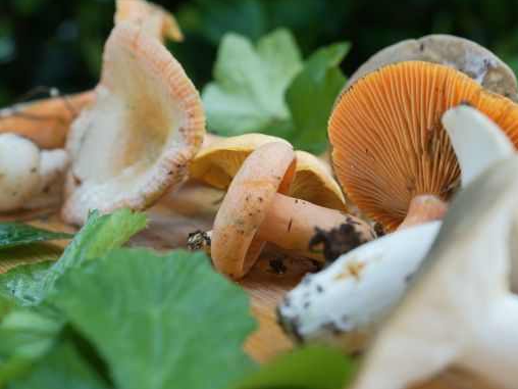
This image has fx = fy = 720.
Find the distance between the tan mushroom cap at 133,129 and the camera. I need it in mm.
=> 265
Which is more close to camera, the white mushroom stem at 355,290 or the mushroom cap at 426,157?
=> white mushroom stem
